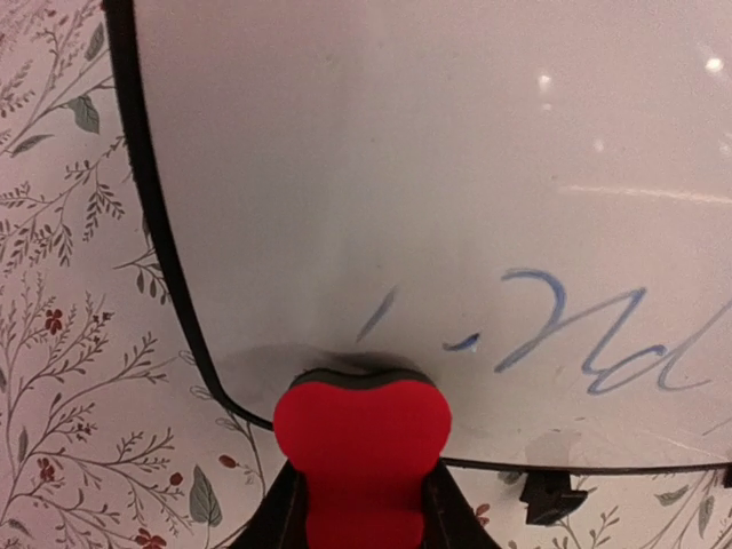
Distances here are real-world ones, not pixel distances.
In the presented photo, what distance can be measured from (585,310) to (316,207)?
2.26 inches

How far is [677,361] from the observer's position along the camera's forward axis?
0.252 feet

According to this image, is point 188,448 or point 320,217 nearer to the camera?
point 320,217

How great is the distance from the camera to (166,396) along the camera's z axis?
15.5 cm

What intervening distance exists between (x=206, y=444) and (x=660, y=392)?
17.4 centimetres

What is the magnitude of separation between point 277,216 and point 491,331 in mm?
50

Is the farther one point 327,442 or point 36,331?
point 36,331

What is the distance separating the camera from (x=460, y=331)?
82 millimetres

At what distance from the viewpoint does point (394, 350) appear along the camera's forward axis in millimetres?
90

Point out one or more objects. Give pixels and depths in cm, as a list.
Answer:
- red eraser (361, 440): 7.7 cm

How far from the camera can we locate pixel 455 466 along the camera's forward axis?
0.135 meters

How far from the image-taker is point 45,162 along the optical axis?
0.545 feet

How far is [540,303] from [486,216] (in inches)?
0.94

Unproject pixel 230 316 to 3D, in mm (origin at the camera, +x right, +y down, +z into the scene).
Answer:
(-33, 12, 92)

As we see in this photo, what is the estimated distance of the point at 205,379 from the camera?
0.119 metres

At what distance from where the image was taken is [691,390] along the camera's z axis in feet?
0.276

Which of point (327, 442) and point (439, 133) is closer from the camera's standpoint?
point (439, 133)

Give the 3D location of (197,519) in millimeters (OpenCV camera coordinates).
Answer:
(-79, 120, 149)
